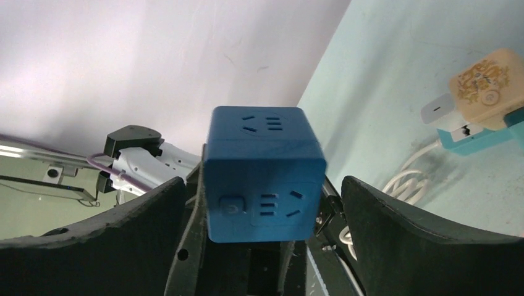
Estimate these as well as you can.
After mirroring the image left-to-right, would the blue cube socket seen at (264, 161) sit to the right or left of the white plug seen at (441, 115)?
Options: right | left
right
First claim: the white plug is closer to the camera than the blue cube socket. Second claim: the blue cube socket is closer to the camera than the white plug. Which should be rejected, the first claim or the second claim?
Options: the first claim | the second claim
the first claim
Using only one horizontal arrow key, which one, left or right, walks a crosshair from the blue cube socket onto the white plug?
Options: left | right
right
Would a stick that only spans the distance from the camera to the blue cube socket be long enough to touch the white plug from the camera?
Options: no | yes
no
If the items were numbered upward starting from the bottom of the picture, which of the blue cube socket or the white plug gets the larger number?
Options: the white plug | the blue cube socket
the white plug
